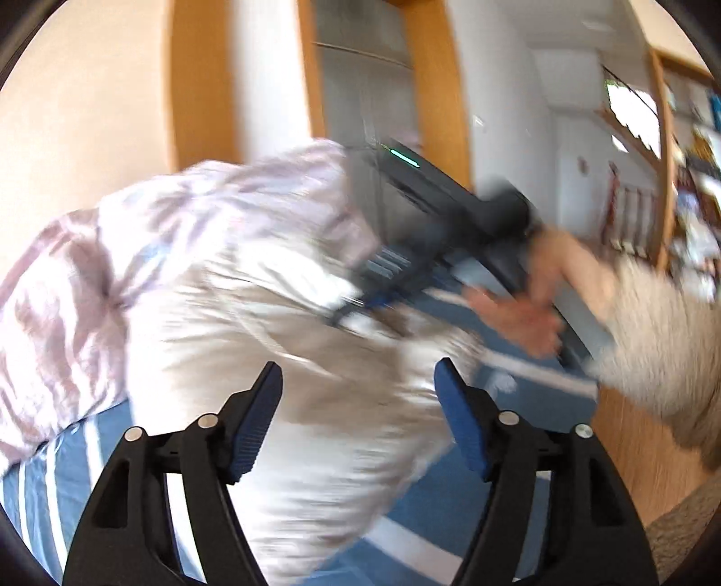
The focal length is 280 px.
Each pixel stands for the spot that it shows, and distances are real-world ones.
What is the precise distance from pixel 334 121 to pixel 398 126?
445 mm

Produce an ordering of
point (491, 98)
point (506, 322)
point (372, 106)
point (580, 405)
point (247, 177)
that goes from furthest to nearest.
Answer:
1. point (491, 98)
2. point (372, 106)
3. point (247, 177)
4. point (580, 405)
5. point (506, 322)

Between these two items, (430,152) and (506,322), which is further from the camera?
(430,152)

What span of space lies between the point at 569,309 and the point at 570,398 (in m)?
0.21

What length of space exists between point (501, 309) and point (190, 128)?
25.66 inches

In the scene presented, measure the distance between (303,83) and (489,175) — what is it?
4.456ft

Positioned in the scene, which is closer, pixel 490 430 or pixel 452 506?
pixel 490 430

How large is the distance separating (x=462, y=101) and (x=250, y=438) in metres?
1.62

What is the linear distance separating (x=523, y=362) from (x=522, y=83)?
2.95 metres

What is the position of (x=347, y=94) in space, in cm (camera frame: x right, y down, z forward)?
(-5.7, -89.8, 102.9)

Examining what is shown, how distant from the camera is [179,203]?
0.41 metres

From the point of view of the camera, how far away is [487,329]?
0.42 m

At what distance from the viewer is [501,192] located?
156 millimetres

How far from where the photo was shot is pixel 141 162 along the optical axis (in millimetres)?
399

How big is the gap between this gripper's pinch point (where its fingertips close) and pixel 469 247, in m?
0.10

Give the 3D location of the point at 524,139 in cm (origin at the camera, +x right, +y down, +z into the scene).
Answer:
(150.4, -140.2, 193.6)

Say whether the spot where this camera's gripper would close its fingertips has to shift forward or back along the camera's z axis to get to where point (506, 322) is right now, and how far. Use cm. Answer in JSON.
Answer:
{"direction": "forward", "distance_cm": 4.1}

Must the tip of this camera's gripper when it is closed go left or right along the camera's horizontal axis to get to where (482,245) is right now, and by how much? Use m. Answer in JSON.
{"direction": "right", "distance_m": 0.078}

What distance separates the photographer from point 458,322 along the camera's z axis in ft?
1.48

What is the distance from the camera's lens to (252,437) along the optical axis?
0.267 feet

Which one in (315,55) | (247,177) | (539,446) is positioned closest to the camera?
(539,446)

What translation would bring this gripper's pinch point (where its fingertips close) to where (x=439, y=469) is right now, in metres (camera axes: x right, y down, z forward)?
(0.078, 0.138, 0.095)

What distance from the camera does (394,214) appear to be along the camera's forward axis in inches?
56.18

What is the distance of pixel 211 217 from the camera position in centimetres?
43.0

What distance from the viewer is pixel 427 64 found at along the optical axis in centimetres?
113.9

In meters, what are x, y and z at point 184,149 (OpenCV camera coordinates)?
(-0.376, -0.307, 0.450)

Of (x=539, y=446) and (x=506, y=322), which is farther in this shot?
(x=506, y=322)
